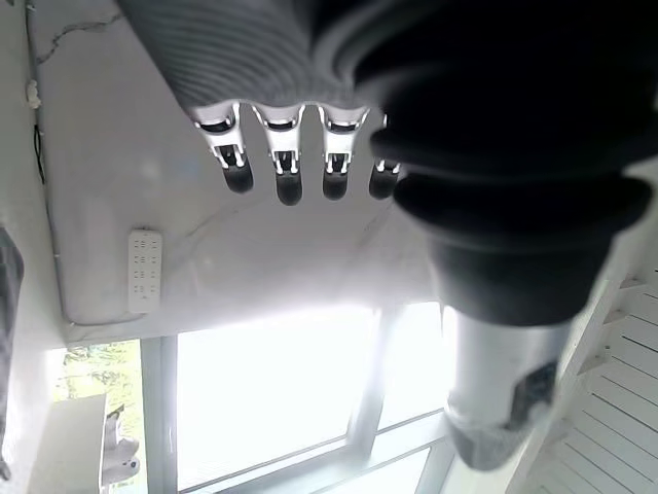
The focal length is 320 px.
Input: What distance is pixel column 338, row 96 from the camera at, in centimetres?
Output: Approximately 7.4 cm
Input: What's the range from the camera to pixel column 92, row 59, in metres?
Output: Approximately 0.625 m
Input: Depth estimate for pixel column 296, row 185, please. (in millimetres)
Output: Approximately 179 mm
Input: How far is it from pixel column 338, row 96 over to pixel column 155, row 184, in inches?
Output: Approximately 31.9 in
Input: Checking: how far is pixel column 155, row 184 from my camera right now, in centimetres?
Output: Approximately 75.3 cm
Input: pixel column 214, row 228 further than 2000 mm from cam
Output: No
